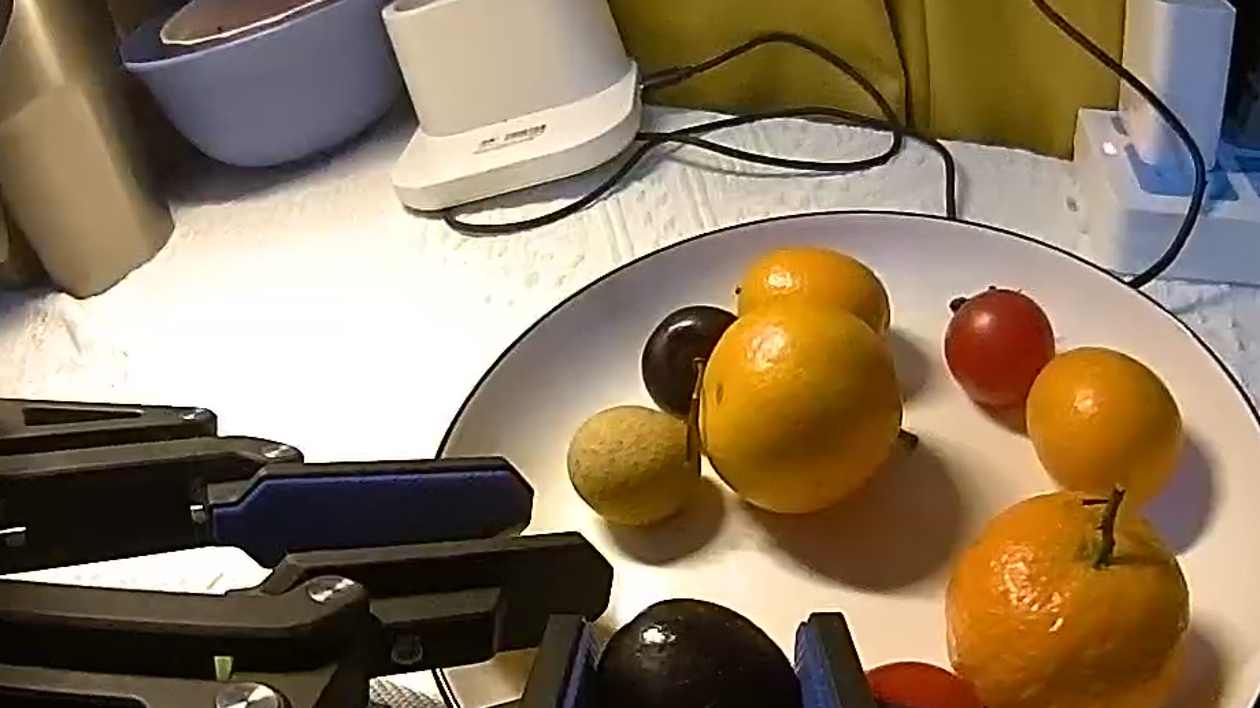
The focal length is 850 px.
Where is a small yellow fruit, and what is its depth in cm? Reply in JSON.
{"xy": [633, 463], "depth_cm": 17.3}
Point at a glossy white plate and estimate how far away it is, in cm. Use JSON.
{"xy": [877, 556], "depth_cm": 17.2}
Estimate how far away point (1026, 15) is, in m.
0.26
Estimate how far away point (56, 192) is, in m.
0.27
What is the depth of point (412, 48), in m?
0.31
